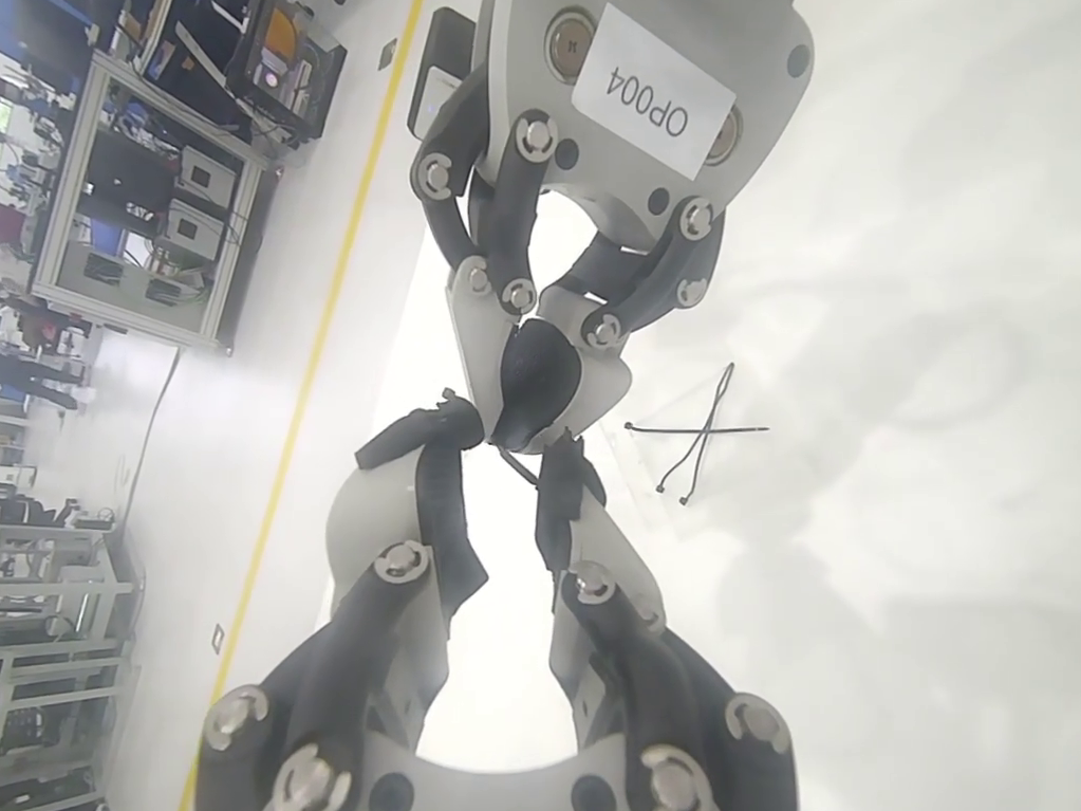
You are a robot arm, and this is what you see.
In the real world, the longest dimension of the white rectangular paper sticker @ <653, 103> is about 0.035 m.
The distance from the camera to the white rectangular paper sticker @ <653, 103> is 0.104 m.
